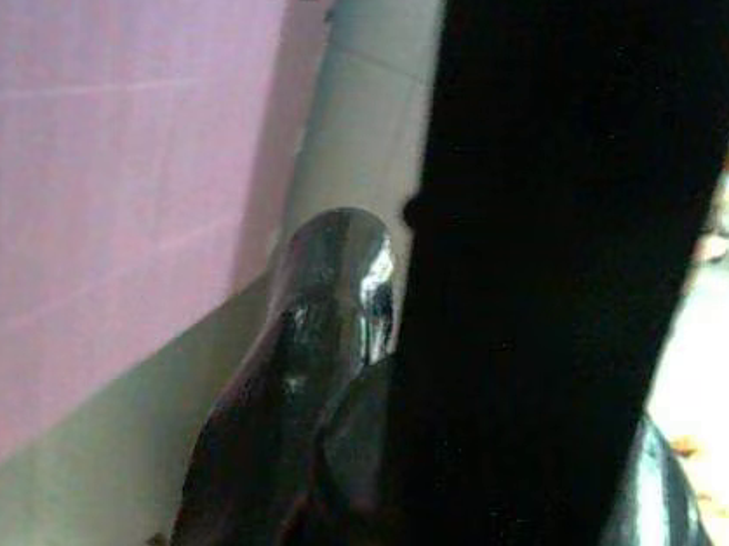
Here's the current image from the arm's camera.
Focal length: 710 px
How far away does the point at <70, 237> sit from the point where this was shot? 490mm
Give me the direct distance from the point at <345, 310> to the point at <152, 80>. 463mm
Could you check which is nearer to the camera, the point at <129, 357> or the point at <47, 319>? the point at <47, 319>
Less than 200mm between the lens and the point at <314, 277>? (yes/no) yes
